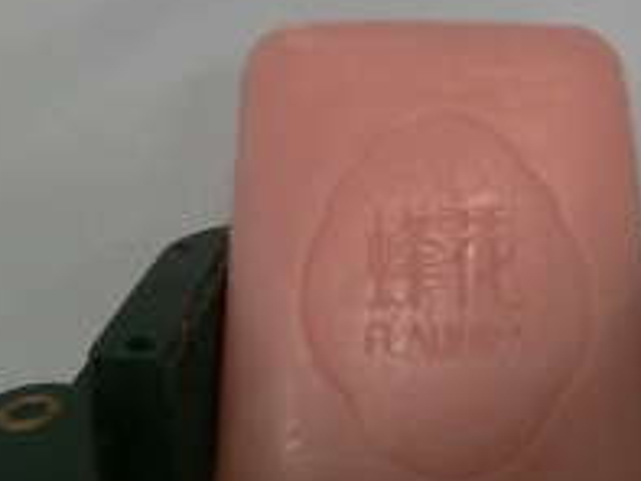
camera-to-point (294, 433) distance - 6.9 centimeters
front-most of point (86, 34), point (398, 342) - Point (398, 342)
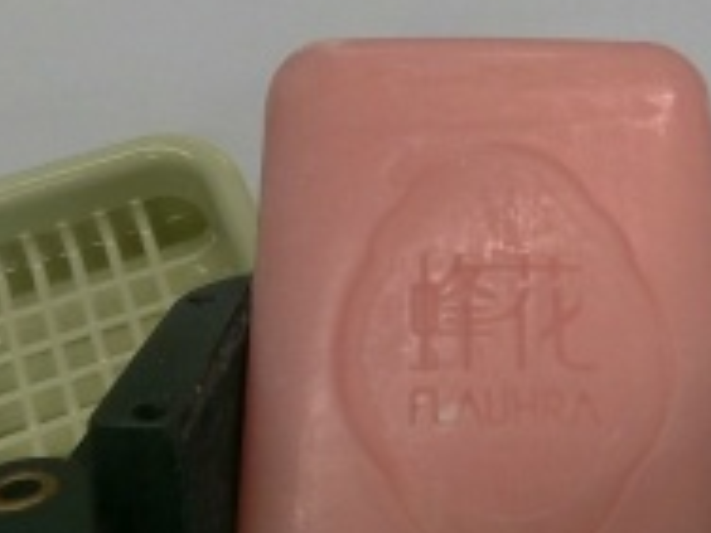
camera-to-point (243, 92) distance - 24.4 centimeters
